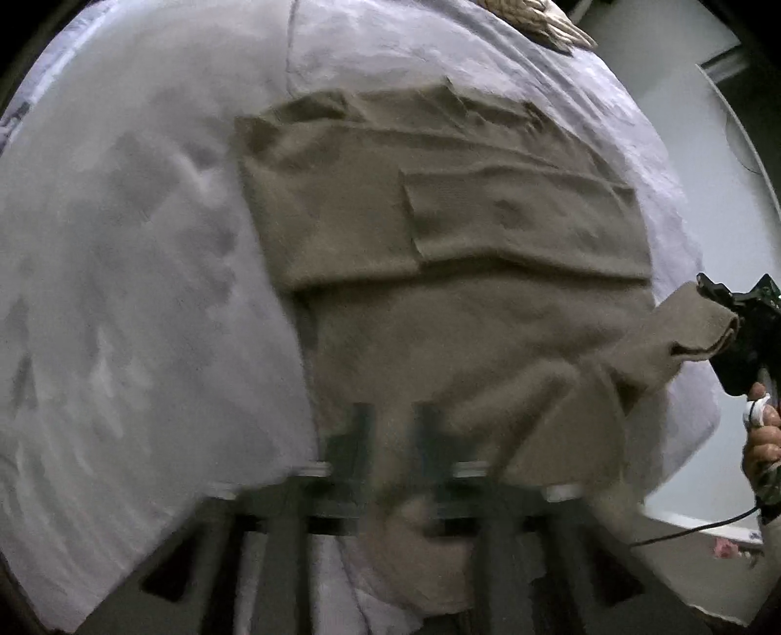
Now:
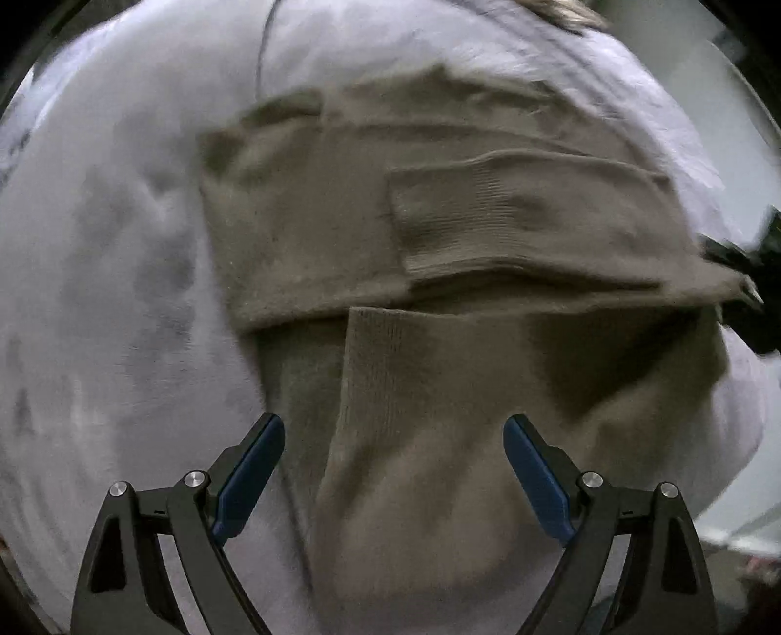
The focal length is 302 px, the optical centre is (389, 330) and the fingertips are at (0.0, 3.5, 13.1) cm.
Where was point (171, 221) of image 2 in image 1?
[214, 192]
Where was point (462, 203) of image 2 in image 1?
[460, 202]
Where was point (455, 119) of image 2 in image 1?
[455, 132]
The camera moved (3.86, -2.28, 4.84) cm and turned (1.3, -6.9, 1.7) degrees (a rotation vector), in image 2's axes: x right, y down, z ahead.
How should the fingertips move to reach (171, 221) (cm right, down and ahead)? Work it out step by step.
Match in image 1: (214, 192)
Lens distortion: too large to triangulate
Depth by eye ≈ 16.8 cm
Right of the camera ≈ -16.0 cm
Down from the camera ≈ -8.0 cm
From the fingertips = (right, down, depth) − fingertips = (-16.0, -8.0, 16.8) − (0.0, 3.5, 13.1) = (-16.0, -11.5, 3.7) cm
Between the fingers? no
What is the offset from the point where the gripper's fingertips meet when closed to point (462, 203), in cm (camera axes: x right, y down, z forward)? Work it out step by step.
Match in image 1: (460, 202)
Lens distortion: small
With the camera's turn undone = (460, 202) rotated by (-1.3, 6.9, -1.7) degrees = (495, 203)
Parallax in x = 495 − 462 = 33 px
Pixels from centre = 495 − 389 = 106 px
Depth = (focal length × move right − pixels from centre × move ahead) / parallax = (302 × 3.86 − 106 × 4.84) / 33 = (1165.72 − 513.04) / 33 = 652.68 / 33 = 19.8 cm
Right of the camera ≈ 5.3 cm
Down from the camera ≈ -9.1 cm
From the fingertips = (right, down, depth) − fingertips = (5.3, -9.1, 19.8) − (0.0, 3.5, 13.1) = (5.3, -12.6, 6.7) cm
Between the fingers? no
